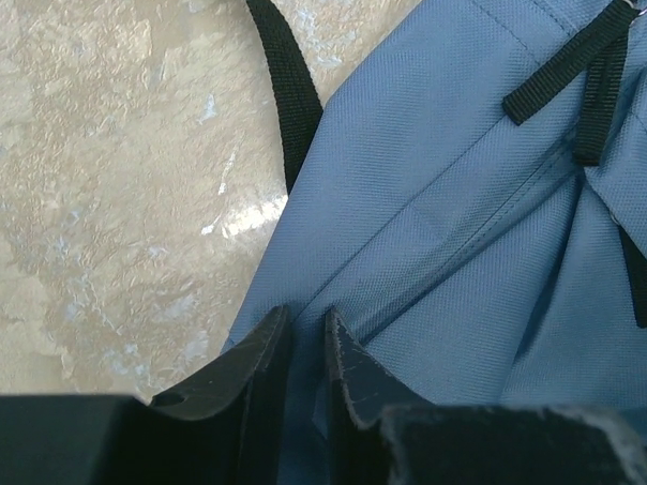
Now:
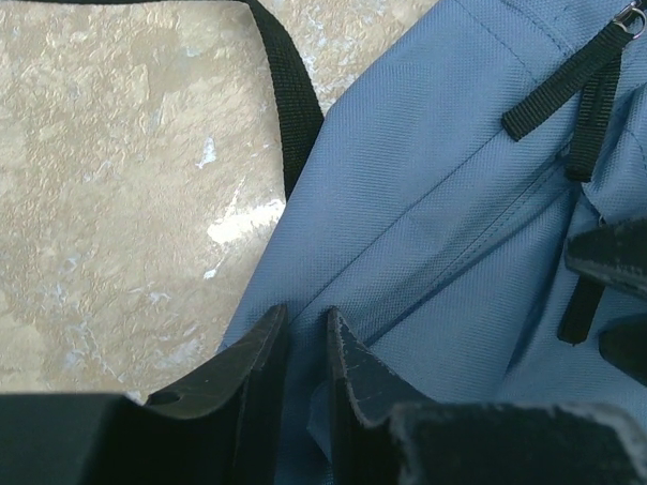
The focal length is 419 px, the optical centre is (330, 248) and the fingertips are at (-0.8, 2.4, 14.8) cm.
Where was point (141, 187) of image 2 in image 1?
[142, 142]
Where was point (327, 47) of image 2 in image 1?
[328, 3]
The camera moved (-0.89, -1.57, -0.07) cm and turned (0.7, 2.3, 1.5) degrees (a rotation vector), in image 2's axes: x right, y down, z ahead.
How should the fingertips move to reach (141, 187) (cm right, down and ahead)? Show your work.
Same point in image 1: (142, 142)
Lens distortion: small
Corrected for the turn = (142, 142) rotated by (-0.7, -2.3, -1.5) degrees = (119, 151)
Parallax in y = 151 - 187 = -36 px
Pixels from centre = 151 - 248 = -97 px
Depth = (focal length * move down - pixels from centre * move ahead) / parallax = (419 * (-1.57) - (-97) * (-0.07)) / (-36) = (-657.83 - 6.79) / (-36) = -664.62 / (-36) = 18.5 cm
Right of the camera = (x - centre x) * depth / focal length = (141 - 330) * 18.5 / 419 = -8.3 cm
Down from the camera = (y - centre y) * depth / focal length = (187 - 248) * 18.5 / 419 = -2.7 cm
From the fingertips = (right, down, depth) - fingertips = (-8.3, -2.7, 18.5) - (-0.8, 2.4, 14.8) = (-7.5, -5.1, 3.7) cm
Between the fingers? no
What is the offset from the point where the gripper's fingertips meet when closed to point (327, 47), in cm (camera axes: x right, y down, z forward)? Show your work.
Same point in image 1: (328, 3)
Lens distortion: small
Corrected for the turn = (328, 3) rotated by (-0.7, -2.3, -1.5) degrees = (305, 10)
Parallax in y = 10 - 47 = -37 px
Pixels from centre = 10 - 248 = -238 px
Depth = (focal length * move down - pixels from centre * move ahead) / parallax = (419 * (-1.57) - (-238) * (-0.07)) / (-37) = (-657.83 - 16.66) / (-37) = -674.49 / (-37) = 18.2 cm
Right of the camera = (x - centre x) * depth / focal length = (327 - 330) * 18.2 / 419 = -0.1 cm
Down from the camera = (y - centre y) * depth / focal length = (47 - 248) * 18.2 / 419 = -8.7 cm
From the fingertips = (right, down, depth) - fingertips = (-0.1, -8.7, 18.2) - (-0.8, 2.4, 14.8) = (0.7, -11.1, 3.4) cm
Between the fingers? no
